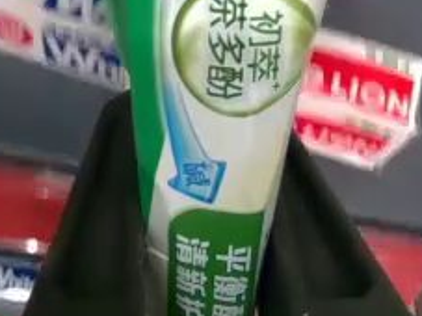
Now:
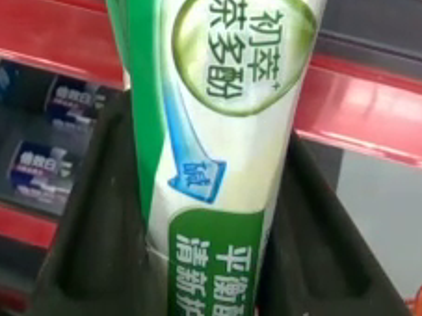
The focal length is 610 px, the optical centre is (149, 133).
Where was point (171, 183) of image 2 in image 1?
on the gripper
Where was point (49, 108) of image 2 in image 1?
out of view
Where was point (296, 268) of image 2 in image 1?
on the gripper
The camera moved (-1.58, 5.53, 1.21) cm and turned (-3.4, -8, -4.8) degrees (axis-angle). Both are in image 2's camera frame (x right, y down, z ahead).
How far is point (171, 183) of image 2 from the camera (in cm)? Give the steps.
Match in image 1: it moves with the camera, so can't triangulate
Estimated depth ≈ 8.0 cm
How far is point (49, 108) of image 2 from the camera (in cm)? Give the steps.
Match in image 1: out of view, so can't triangulate
Estimated depth ≈ 75.9 cm
